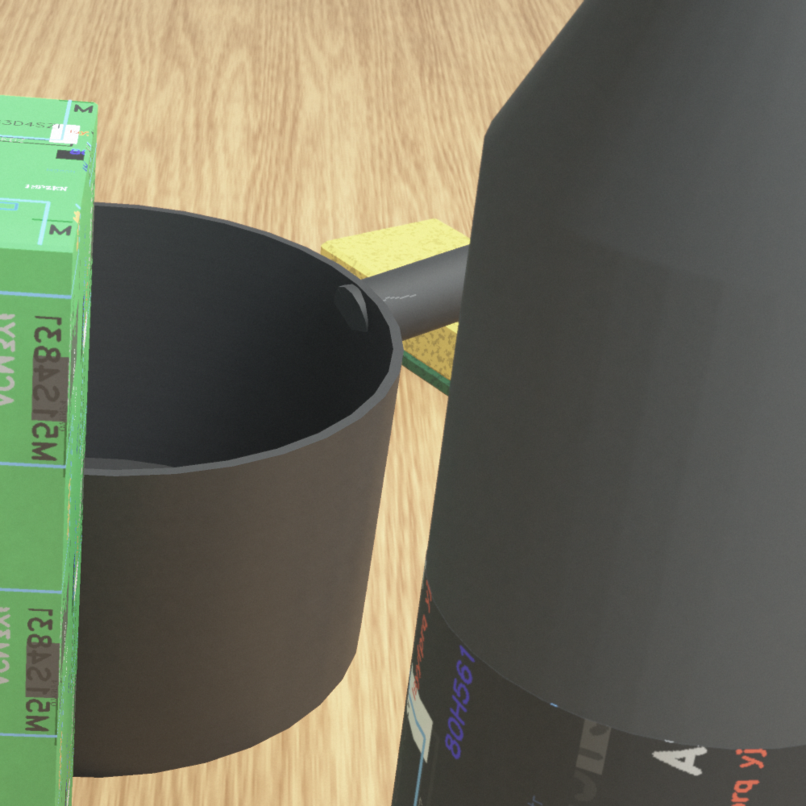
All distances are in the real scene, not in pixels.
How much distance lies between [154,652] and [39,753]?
4.46 inches

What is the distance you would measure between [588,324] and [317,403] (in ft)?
1.104

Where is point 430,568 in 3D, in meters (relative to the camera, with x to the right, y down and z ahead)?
(0.005, 0.028, 0.328)

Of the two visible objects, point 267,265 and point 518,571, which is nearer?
point 518,571

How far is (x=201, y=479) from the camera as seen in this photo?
1.548ft

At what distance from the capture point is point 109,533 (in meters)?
0.472

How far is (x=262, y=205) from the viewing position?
34.21 inches

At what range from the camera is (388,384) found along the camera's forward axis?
52.2cm

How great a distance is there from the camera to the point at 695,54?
10.44 inches

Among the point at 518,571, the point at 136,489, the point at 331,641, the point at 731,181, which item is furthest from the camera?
the point at 331,641

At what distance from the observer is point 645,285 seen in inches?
10.49

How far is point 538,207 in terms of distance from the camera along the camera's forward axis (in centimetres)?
27.6

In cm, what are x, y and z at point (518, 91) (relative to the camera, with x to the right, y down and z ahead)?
(1.8, -4.8, 29.7)

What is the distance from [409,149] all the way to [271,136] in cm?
6.9

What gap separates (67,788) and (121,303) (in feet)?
0.703

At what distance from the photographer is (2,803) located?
38.6 centimetres

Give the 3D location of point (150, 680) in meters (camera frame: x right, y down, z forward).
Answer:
(-0.066, 0.072, 0.498)

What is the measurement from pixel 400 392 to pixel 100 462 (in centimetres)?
13.0

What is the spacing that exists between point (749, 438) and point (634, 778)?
2.49 inches

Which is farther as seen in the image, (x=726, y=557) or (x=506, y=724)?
(x=506, y=724)

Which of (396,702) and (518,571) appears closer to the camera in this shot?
(518,571)

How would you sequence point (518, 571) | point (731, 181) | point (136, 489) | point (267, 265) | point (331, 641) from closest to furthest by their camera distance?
point (731, 181) → point (518, 571) → point (136, 489) → point (331, 641) → point (267, 265)

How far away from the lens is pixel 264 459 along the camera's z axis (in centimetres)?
47.9
